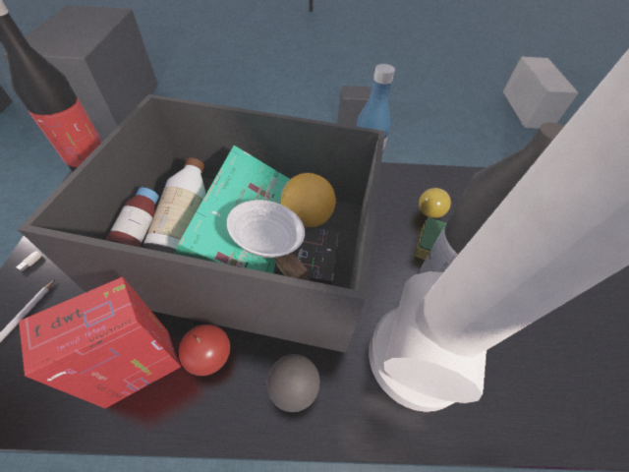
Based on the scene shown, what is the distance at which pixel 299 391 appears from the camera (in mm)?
384

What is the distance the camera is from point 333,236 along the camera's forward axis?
1.595ft

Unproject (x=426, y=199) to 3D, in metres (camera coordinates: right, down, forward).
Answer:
(0.207, -0.068, 0.608)

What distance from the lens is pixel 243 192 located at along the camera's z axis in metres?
0.506

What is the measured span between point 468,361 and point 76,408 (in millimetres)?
477

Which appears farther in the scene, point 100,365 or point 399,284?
point 399,284

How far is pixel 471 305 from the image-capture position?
0.275 m

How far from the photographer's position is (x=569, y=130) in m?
0.180

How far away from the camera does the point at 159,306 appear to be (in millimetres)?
478

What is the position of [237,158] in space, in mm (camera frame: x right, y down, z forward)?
(-125, -125, 530)

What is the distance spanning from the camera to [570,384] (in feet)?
1.512

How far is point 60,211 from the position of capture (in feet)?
1.364

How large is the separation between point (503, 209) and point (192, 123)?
519 mm

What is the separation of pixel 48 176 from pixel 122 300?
5.492 ft

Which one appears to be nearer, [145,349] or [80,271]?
[145,349]

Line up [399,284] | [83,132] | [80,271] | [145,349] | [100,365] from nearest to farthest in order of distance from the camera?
1. [100,365]
2. [145,349]
3. [80,271]
4. [399,284]
5. [83,132]

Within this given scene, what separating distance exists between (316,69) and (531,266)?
2433 mm
